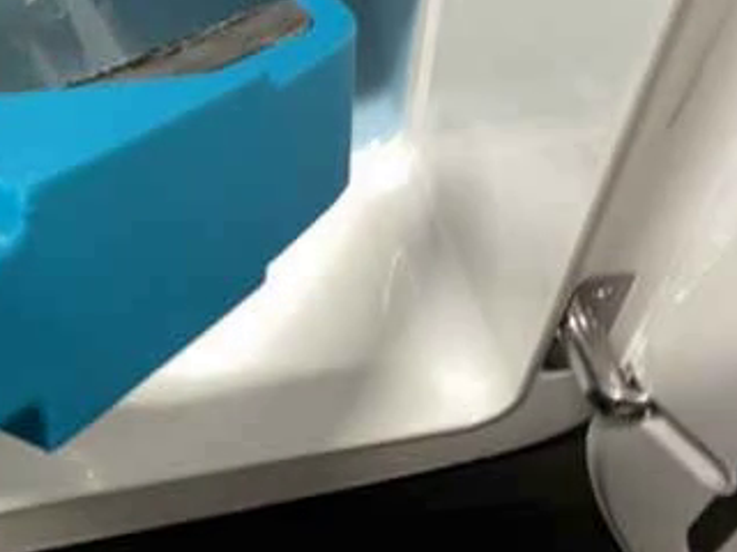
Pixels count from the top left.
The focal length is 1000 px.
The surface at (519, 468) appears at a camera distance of 253 mm.
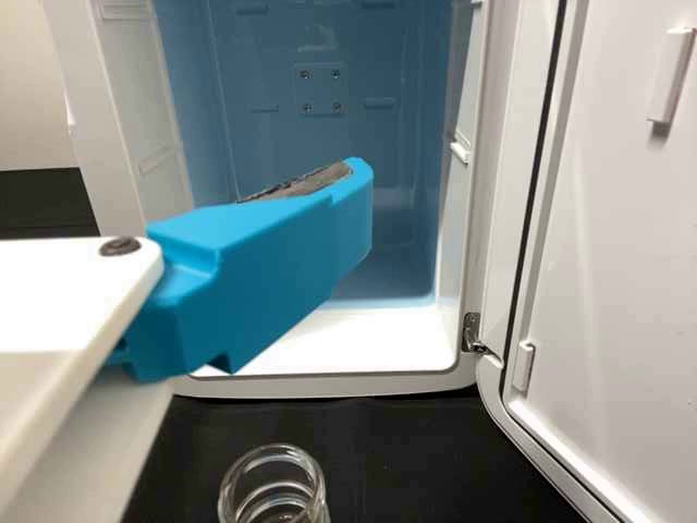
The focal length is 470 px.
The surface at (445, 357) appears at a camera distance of 371 mm.
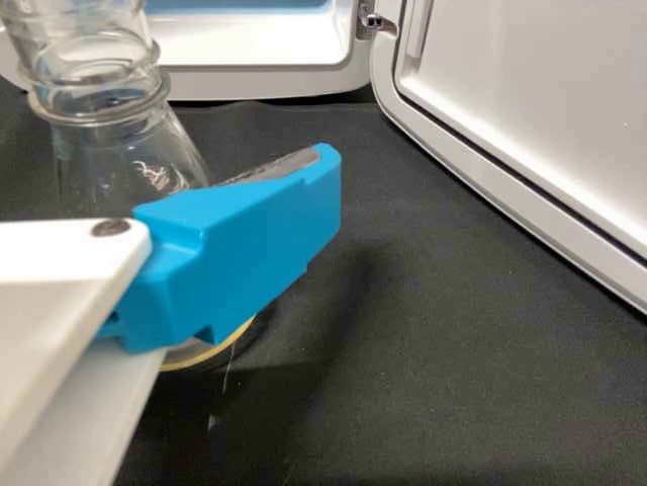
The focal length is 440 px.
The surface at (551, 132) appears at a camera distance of 205 mm.
